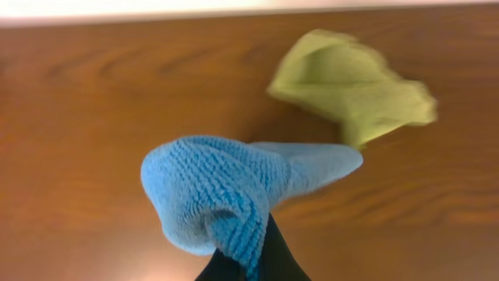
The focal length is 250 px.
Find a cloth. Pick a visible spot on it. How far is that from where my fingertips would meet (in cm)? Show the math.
Where the fingertips would meet: at (246, 232), depth: about 9.5 cm
Cloth: at (335, 78), depth: about 36.9 cm
Forward = object depth - fingertip depth = 36.9 - 9.5 = 27.4 cm
Right of the fingertips: about 13.0 cm
Down from the fingertips: about -12.4 cm
Distance = sqrt(forward^2 + right^2 + down^2) = sqrt(27.4^2 + 13.0^2 + (-12.4)^2) = 32.8 cm
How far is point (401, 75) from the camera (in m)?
0.398
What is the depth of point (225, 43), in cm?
42.6
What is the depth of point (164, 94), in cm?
41.1
